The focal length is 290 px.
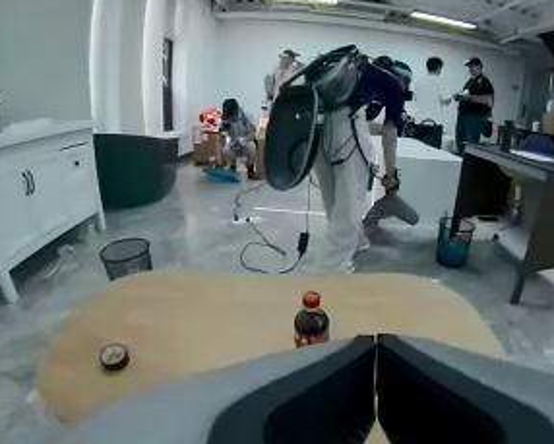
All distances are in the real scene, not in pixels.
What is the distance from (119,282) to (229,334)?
0.386 metres

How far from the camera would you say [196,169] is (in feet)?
13.273

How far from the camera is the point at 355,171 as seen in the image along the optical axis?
53.42 inches

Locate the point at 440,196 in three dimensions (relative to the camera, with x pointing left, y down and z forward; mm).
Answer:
(-1266, -187, 2047)

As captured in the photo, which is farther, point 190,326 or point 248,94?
point 248,94

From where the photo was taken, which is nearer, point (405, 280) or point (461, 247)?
point (405, 280)

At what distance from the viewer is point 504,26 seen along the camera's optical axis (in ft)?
10.674

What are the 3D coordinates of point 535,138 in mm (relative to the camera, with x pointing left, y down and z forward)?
(-3190, -1043, 2636)

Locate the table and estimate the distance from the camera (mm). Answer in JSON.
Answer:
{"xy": [181, 317], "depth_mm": 704}

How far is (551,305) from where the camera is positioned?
1088mm

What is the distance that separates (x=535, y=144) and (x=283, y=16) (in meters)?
4.419

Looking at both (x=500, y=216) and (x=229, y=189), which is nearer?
(x=500, y=216)

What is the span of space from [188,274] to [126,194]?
6.840 ft

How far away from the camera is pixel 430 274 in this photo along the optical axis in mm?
1543

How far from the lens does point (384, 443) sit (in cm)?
37.8

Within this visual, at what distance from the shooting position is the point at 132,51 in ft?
10.696

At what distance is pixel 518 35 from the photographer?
3.137 metres

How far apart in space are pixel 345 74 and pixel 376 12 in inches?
168.48
